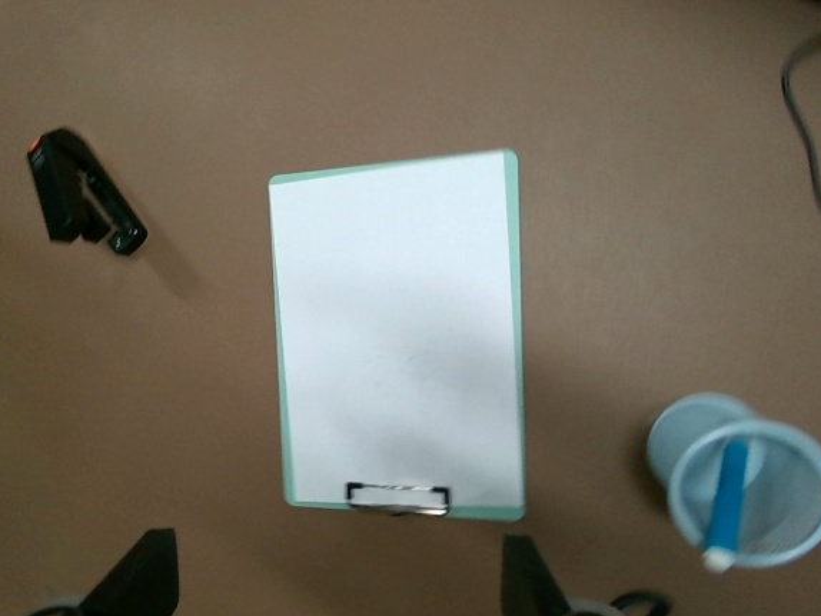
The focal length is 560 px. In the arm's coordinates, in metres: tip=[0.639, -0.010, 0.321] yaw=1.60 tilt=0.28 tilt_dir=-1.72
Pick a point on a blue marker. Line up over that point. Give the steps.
Blue marker: at (723, 539)
Where the gripper would land: (469, 389)
Error right in the picture ≈ 0.166 m
Error up in the picture ≈ -0.074 m
Picture right, in the arm's axes = (cos(yaw), sin(yaw)) = (cos(1.60), sin(1.60)) = (-0.029, 1.000)
Picture up, in the arm's axes = (-sin(yaw), cos(yaw)) = (-1.000, -0.029)
Move = error right · picture right + error up · picture up = 0.166 · (-0.029, 1.000) + (-0.074) · (-1.000, -0.029) = (0.069, 0.168) m
Target = tip + move = (0.639, -0.010) + (0.069, 0.168) = (0.708, 0.158) m
Distance to move = √(0.069² + 0.168²) = 0.182 m
Lined up to begin with (within 0.02 m)? 0.182 ≥ 0.02, so no
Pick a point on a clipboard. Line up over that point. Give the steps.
Clipboard: at (398, 253)
Where the gripper would land: (469, 389)
Error right in the picture ≈ -0.061 m
Error up in the picture ≈ 0.118 m
Picture right, in the arm's axes = (cos(yaw), sin(yaw)) = (cos(1.60), sin(1.60)) = (-0.029, 1.000)
Picture up, in the arm's axes = (-sin(yaw), cos(yaw)) = (-1.000, -0.029)
Move = error right · picture right + error up · picture up = -0.061 · (-0.029, 1.000) + 0.118 · (-1.000, -0.029) = (-0.116, -0.064) m
Target = tip + move = (0.639, -0.010) + (-0.116, -0.064) = (0.523, -0.074) m
Distance to move = √((-0.116)² + (-0.064)²) = 0.132 m
Lined up to begin with (within 0.02 m)? 0.132 ≥ 0.02, so no
